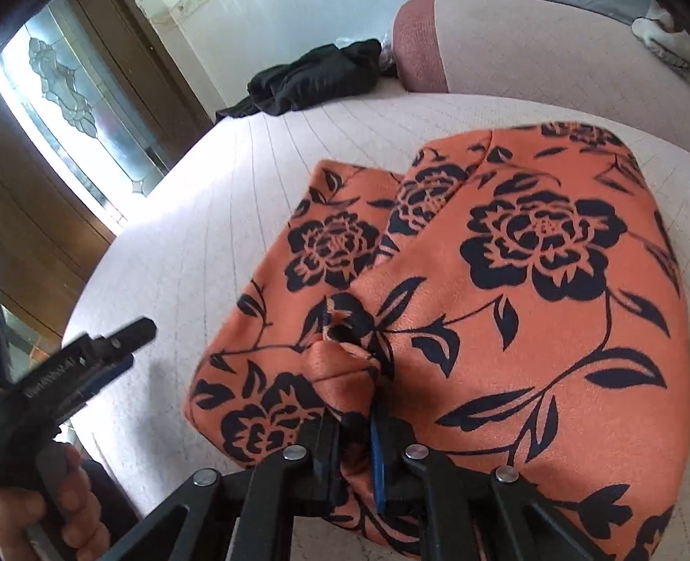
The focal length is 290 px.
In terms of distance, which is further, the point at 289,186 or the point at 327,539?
the point at 289,186

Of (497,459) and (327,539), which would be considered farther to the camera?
(327,539)

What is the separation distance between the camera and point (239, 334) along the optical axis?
0.169 meters

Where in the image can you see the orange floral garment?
[513,277]

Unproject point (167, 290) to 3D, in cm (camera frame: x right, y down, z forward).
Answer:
(-18.5, 0.6, 26.6)

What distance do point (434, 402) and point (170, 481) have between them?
0.180m

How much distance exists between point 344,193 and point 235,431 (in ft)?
0.614

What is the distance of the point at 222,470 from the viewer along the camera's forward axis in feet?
0.447

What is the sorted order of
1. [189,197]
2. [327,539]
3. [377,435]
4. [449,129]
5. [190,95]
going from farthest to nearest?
[190,95], [189,197], [449,129], [327,539], [377,435]

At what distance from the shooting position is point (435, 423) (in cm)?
9.6

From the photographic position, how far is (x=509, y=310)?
10.3cm

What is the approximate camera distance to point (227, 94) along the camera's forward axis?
3.295 ft

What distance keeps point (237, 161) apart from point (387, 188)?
1.092 ft

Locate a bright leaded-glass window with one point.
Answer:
[65, 101]

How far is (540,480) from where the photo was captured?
2.66 inches

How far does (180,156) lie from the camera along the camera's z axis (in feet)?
3.089

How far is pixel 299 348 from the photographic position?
156mm

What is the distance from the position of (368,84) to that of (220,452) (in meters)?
0.571

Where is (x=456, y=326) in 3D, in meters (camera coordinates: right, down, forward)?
(0.044, 0.017, 0.109)
